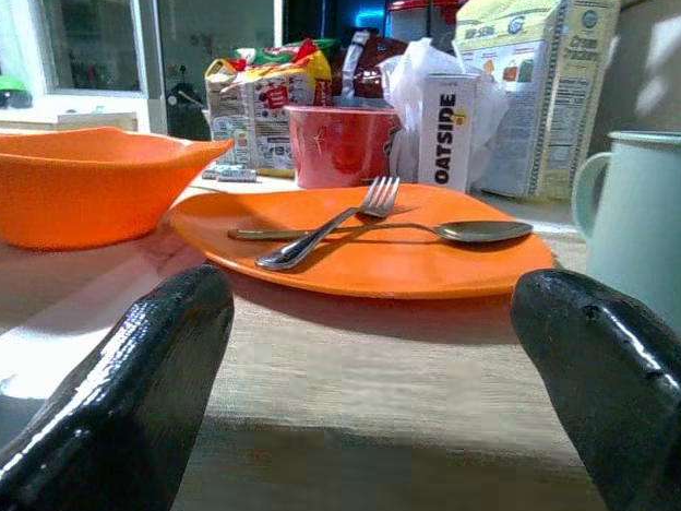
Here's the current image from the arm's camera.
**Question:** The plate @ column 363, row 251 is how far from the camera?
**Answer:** 254 mm

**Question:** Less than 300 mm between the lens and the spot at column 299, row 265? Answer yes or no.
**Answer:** yes

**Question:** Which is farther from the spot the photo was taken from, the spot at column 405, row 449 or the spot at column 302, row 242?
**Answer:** the spot at column 302, row 242

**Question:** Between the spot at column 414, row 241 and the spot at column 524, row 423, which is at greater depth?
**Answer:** the spot at column 414, row 241

